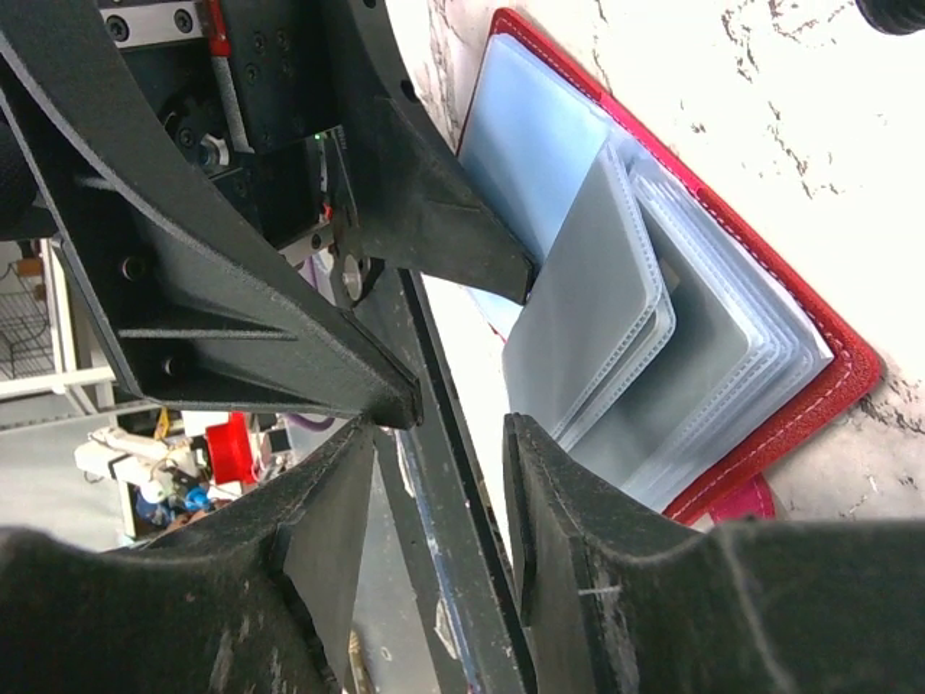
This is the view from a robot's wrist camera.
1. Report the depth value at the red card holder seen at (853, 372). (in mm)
I'd say 112 mm.
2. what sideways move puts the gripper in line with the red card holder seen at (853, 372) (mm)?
83 mm right, more or less.
